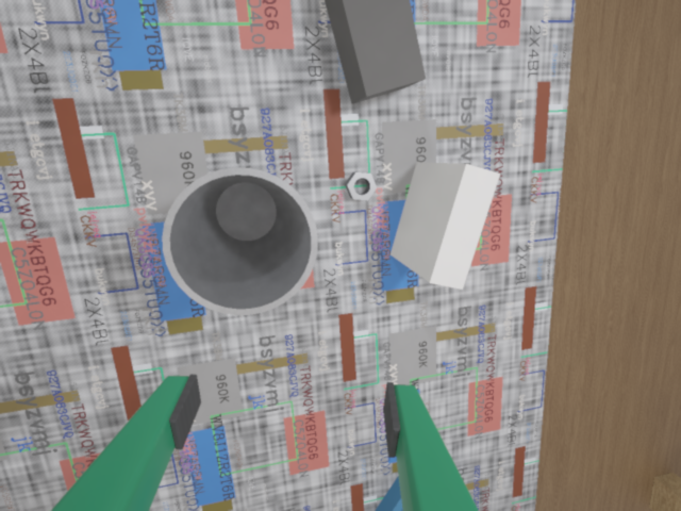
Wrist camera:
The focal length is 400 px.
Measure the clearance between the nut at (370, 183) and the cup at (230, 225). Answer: 49 millimetres
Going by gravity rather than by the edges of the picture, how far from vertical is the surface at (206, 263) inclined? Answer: 5 deg
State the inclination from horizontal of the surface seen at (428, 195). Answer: 90 deg
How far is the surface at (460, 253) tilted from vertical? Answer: 90 deg
